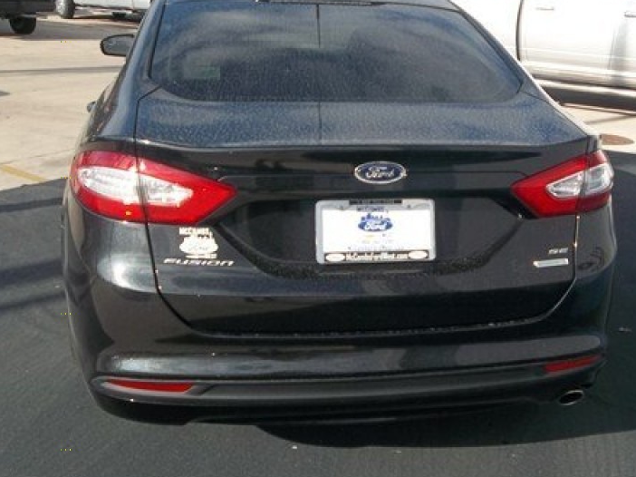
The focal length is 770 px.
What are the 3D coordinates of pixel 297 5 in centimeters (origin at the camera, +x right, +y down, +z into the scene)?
(-9, -98, 319)

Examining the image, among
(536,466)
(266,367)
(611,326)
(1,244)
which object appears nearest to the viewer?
(266,367)

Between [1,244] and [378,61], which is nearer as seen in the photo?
[378,61]

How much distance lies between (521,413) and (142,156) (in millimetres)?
1782

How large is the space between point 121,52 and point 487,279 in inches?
119

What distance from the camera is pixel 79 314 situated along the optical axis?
2337 mm

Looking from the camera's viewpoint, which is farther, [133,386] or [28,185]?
[28,185]

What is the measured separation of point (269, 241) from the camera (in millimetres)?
2184

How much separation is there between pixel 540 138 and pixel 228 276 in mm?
1041

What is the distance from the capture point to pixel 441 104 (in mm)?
2557

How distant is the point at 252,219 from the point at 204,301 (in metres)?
0.27

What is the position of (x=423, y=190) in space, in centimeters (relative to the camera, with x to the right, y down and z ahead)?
(30, -14, 217)

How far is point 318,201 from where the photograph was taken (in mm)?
2167

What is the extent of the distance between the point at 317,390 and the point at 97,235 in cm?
78

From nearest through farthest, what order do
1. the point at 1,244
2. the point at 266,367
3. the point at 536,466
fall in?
the point at 266,367 < the point at 536,466 < the point at 1,244

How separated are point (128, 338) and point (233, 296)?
34 cm

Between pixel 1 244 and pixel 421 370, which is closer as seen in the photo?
pixel 421 370

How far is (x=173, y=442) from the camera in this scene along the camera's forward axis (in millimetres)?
2825

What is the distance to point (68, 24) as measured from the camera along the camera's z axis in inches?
740

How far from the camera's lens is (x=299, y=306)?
218 cm

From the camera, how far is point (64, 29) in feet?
57.7

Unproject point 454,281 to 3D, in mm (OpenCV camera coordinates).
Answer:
(399, 125, 2231)

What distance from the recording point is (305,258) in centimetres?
219
